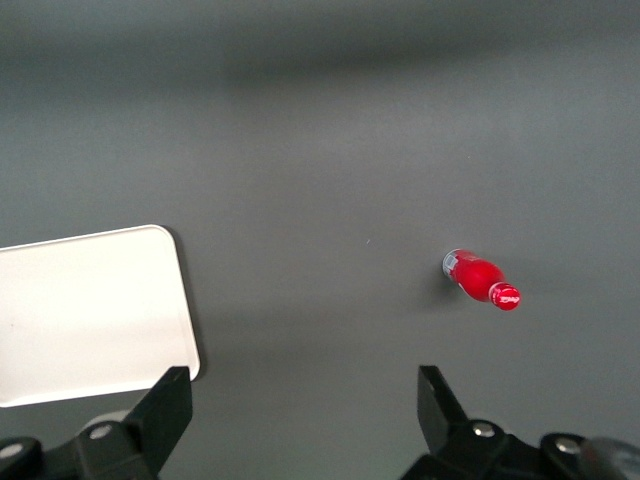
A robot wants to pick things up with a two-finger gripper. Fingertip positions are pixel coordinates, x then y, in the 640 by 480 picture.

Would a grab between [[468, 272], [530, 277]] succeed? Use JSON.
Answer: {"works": false, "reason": "slips"}

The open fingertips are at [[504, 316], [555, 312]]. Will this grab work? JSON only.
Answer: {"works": false, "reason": "misses"}

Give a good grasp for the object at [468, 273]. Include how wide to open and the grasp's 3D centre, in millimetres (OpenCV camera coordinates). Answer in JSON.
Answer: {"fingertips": [[471, 300], [523, 296]], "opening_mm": 60, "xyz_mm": [199, 67, 443]}

